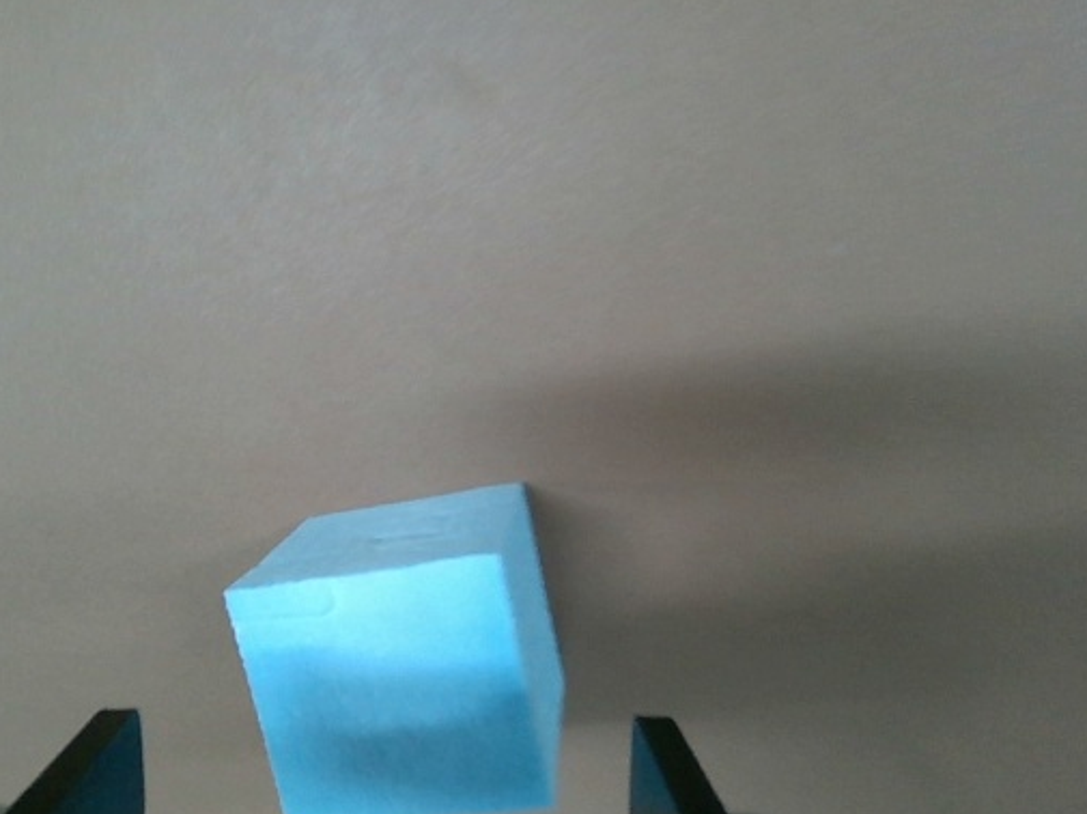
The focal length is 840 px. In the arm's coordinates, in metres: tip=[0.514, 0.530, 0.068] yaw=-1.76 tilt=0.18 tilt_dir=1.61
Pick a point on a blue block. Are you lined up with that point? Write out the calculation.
Blue block: at (392, 625)
Where the gripper would land: (400, 718)
Error right in the picture ≈ -0.001 m
Error up in the picture ≈ 0.020 m
Picture right, in the arm's axes = (cos(yaw), sin(yaw)) = (cos(-1.76), sin(-1.76)) = (-0.188, -0.982)
Picture up, in the arm's axes = (-sin(yaw), cos(yaw)) = (0.982, -0.188)
Move = error right × picture right + error up × picture up = -0.001 × (-0.188, -0.982) + 0.020 × (0.982, -0.188) = (0.020, -0.003) m
New position = tip + move = (0.514, 0.530) + (0.020, -0.003) = (0.534, 0.527) m
Distance to move = √(0.020² + (-0.003)²) = 0.02022 m
Lined up (within 0.02 m)? 0.02022 ≥ 0.02, so no
